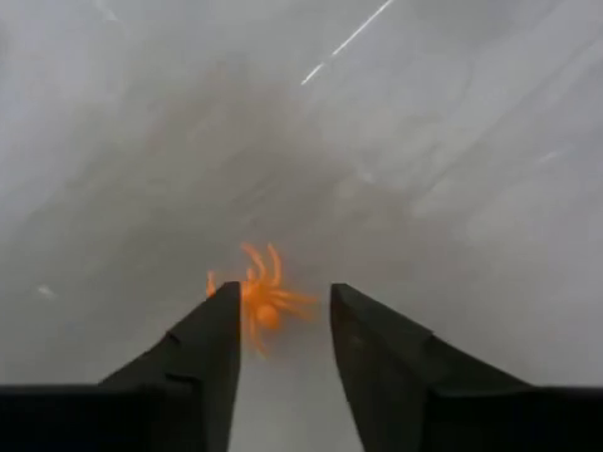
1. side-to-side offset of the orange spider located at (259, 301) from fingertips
0.7cm to the left
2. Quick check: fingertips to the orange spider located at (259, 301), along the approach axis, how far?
About 1.3cm
